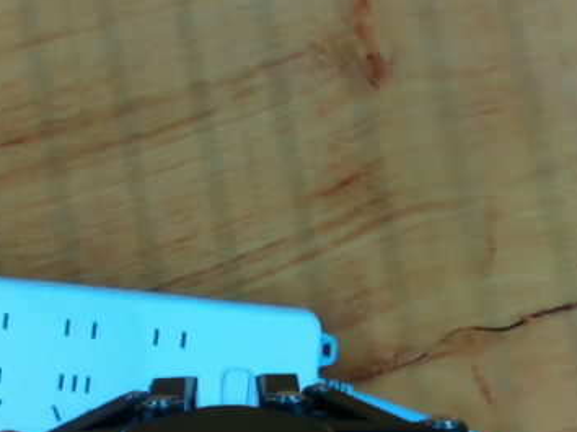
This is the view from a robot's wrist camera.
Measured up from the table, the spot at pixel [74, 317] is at 3 centimeters.
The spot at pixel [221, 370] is 3 centimeters above the table.
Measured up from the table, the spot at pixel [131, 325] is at 3 centimeters.
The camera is 37 centimeters above the table.
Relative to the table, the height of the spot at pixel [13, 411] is 3 centimeters.
